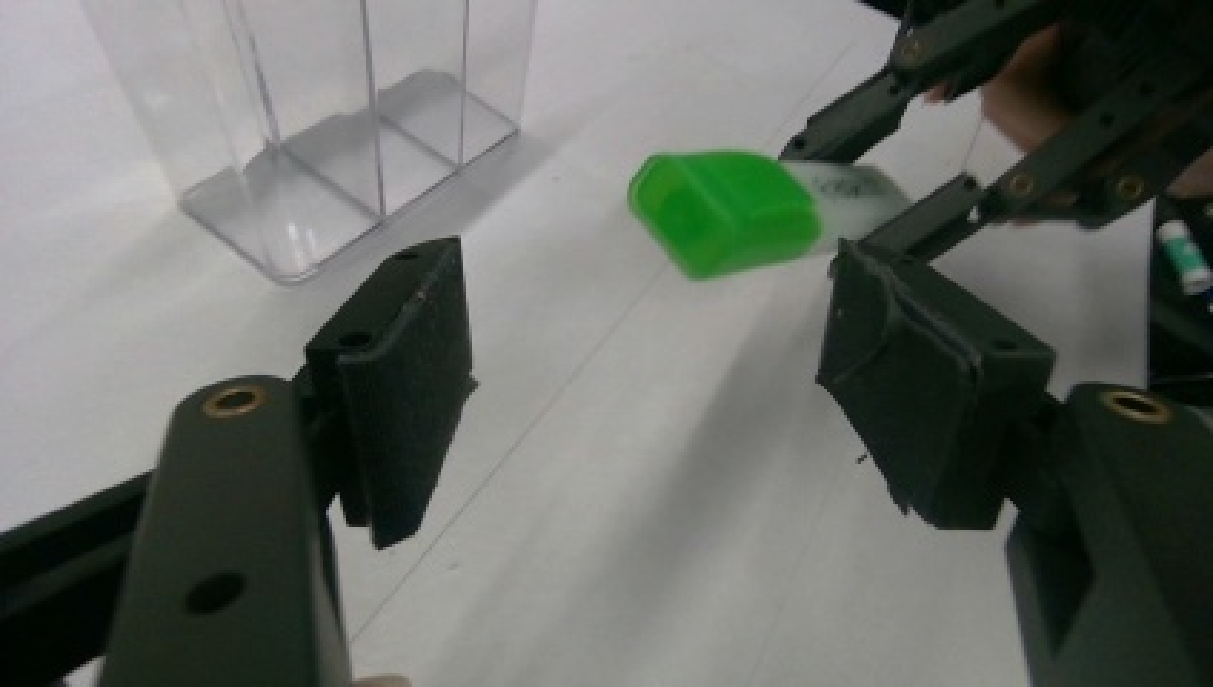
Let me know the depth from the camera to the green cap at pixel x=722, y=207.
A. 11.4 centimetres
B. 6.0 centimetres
A
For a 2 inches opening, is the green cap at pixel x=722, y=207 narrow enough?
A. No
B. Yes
B
